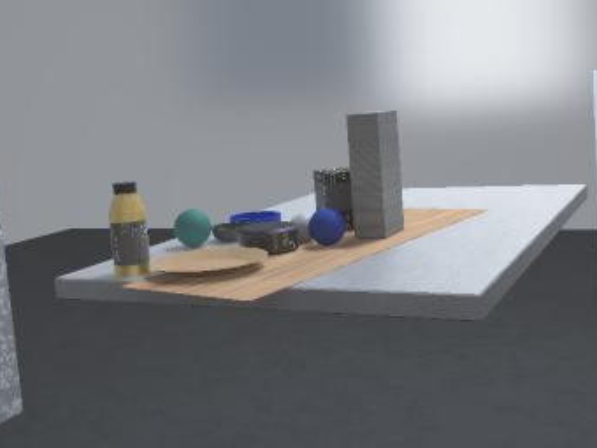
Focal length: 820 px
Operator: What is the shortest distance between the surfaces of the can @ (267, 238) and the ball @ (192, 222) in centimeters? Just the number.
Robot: 8
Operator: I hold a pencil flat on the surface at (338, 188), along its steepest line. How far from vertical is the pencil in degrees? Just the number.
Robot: 1
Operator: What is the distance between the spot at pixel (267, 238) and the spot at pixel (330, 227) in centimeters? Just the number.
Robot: 9
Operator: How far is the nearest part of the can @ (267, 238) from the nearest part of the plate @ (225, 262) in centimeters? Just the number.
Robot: 1
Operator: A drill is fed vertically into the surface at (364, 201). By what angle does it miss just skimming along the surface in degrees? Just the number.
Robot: 0
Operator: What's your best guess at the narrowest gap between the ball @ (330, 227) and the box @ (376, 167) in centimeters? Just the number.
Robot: 3
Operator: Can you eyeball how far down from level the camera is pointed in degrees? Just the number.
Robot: 9
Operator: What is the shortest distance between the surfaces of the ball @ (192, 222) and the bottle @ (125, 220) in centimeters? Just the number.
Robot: 13
